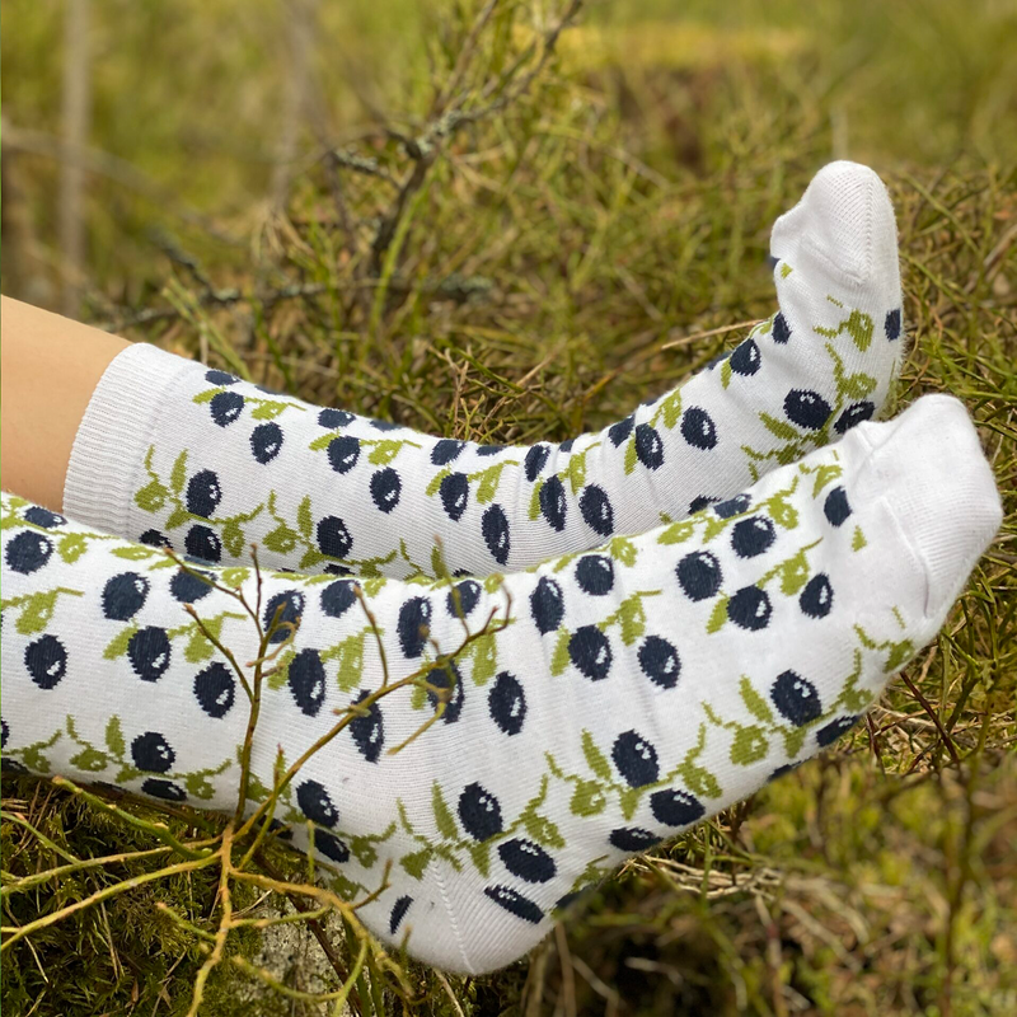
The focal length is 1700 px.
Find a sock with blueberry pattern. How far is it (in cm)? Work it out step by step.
Pixel: (496, 493)
Opposite edges: (70, 512), (896, 347)
Apparent size = sqrt((896 - 70)^2 + (512 - 347)^2) = 842 px
Actual size ≈ 30.0 cm
Distance = focal length * actual size / apparent size = 1700 * 30.0 / 842 = 60.6 cm
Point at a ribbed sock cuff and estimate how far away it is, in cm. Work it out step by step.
Pixel: (117, 435)
Opposite edges: (84, 521), (153, 346)
Apparent size = sqrt((153 - 84)^2 + (521 - 346)^2) = 188 px
Actual size ≈ 6.8 cm
Distance = focal length * actual size / apparent size = 1700 * 6.8 / 188 = 61.5 cm
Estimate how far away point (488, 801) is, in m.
0.532
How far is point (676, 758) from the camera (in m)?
0.515
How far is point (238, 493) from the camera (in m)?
0.614
